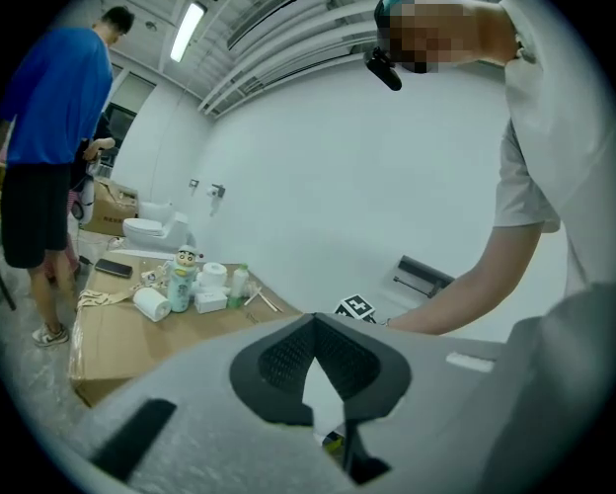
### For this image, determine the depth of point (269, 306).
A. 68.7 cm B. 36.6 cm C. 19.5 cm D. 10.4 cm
A

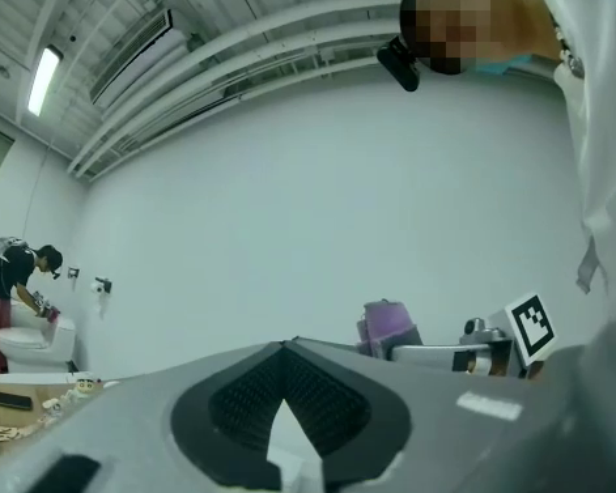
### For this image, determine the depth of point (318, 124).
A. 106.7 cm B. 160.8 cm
A

